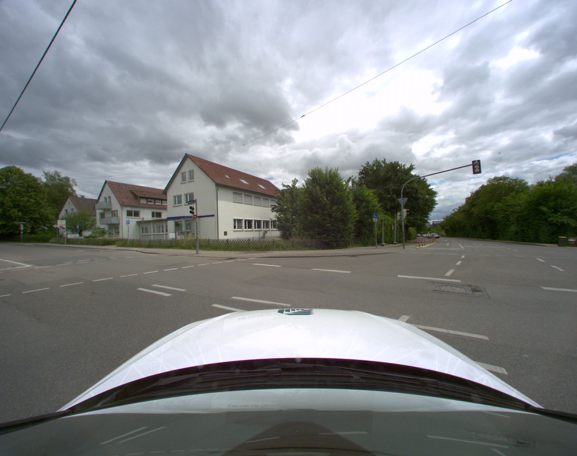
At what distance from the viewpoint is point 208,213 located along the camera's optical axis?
82.3 ft

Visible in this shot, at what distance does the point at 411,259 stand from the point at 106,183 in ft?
161

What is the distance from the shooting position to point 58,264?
37.6ft

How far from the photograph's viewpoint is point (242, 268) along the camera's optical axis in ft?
28.6

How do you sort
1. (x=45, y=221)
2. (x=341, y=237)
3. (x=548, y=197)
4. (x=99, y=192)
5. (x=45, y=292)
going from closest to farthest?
(x=45, y=292) → (x=341, y=237) → (x=548, y=197) → (x=99, y=192) → (x=45, y=221)

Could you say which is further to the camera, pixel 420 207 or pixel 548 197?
pixel 420 207

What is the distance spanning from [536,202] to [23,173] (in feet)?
297

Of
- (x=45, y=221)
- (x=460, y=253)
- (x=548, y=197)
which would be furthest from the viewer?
(x=45, y=221)

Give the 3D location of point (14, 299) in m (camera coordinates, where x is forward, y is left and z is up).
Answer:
(5.54, 7.13, -1.84)

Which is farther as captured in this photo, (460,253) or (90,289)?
(460,253)

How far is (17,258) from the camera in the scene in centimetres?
1477

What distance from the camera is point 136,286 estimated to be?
6349 mm

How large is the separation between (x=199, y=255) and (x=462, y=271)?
13826mm

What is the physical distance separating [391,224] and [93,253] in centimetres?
3203

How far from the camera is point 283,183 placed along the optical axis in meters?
27.8

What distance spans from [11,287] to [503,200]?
61.5 m

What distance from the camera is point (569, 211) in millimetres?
22617

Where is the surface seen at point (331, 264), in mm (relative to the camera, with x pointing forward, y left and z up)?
(9315, -1675, -1604)

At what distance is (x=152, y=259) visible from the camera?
12423 millimetres

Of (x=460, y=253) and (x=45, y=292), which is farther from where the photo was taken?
(x=460, y=253)

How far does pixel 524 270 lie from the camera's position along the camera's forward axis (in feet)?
24.4

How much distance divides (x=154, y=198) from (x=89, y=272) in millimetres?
38455

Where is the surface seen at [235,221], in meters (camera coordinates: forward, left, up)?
(26.98, 7.10, 0.60)
